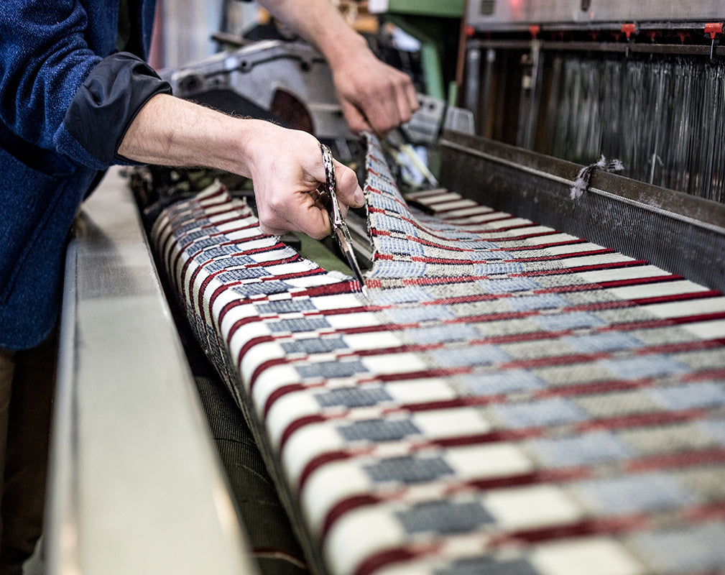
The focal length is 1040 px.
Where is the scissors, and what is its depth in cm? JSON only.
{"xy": [337, 216], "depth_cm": 107.3}
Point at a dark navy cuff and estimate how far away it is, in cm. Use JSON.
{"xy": [111, 104], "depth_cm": 111.1}
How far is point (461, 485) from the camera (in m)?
0.764
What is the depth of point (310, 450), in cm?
80.1
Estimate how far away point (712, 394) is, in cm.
86.0
